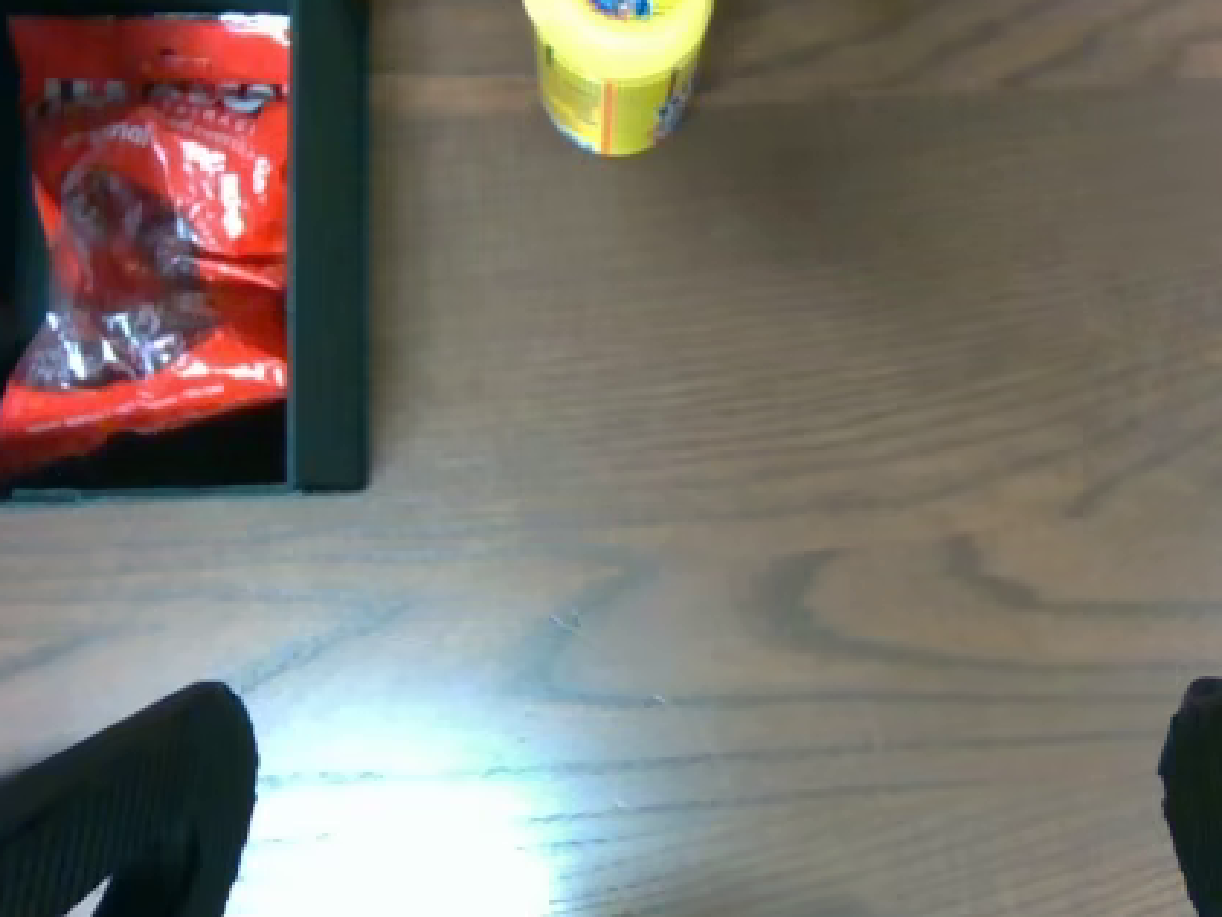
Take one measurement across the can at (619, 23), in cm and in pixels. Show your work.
Actual size ≈ 5.4 cm
Edges: (539, 38), (713, 6)
Apparent size = √((713 - 539)² + (38 - 6)²) = 177 px
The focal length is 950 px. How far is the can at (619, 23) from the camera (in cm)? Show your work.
Depth = focal length × actual size / apparent size = 950 × 5.4 / 177 = 29.0 cm
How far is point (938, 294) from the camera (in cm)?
38.0
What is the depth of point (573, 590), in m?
0.35
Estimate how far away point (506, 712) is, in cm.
34.7
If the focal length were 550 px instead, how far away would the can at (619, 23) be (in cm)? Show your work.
Depth = focal length × actual size / apparent size = 550 × 5.4 / 177 = 16.8 cm
